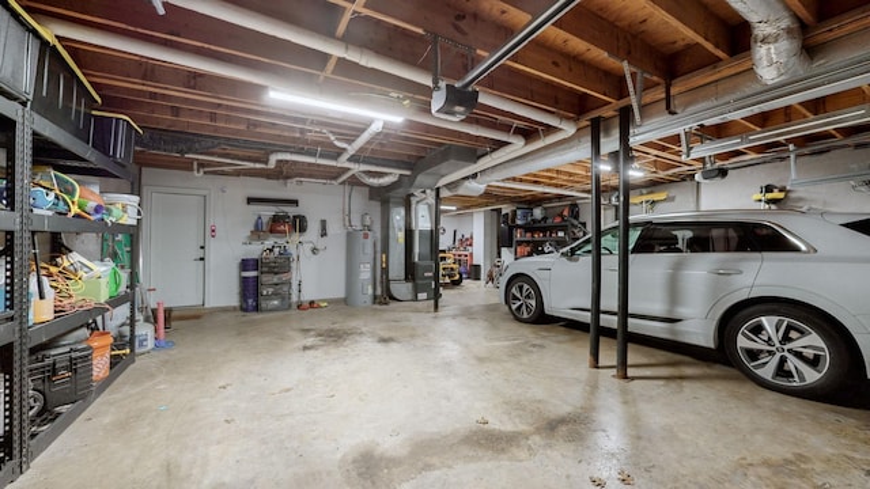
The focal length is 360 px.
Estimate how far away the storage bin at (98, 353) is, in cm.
263.6
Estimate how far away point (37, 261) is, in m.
2.051
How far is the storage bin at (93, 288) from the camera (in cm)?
258.4
